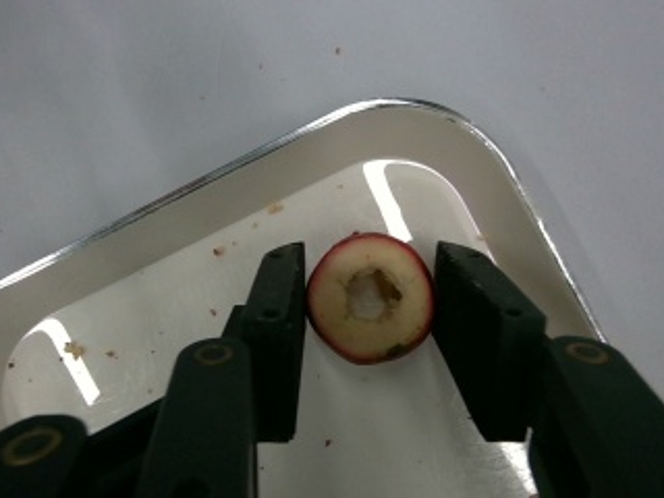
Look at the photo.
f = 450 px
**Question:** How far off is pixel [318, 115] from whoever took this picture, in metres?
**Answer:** The depth is 0.124 m.

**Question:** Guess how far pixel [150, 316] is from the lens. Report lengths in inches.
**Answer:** Roughly 4.7 in.

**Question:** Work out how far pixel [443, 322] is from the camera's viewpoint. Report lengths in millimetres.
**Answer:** It's roughly 91 mm from the lens.

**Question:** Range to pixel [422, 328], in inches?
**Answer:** It's 3.8 in away.

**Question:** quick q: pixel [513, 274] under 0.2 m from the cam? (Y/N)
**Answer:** Y

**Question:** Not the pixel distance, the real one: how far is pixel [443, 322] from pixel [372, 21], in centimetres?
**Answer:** 8.6 cm or so.

